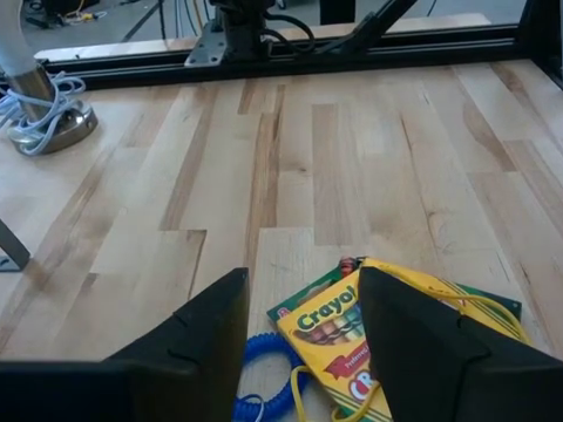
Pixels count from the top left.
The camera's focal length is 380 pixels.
my fingertips and the crayon box located at (x=345, y=331): how far apart?
1. 11.9 cm
2. 19.7 cm
-> 1.
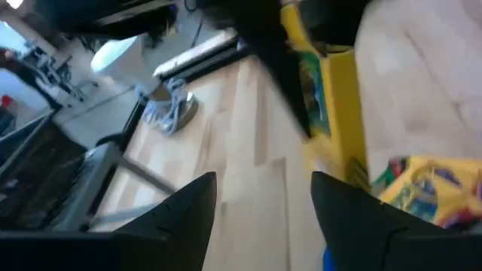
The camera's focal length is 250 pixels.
my fingertips and the held box located at (x=331, y=98): how far apart?
1. 2.7 cm
2. 4.7 cm
-> 2.
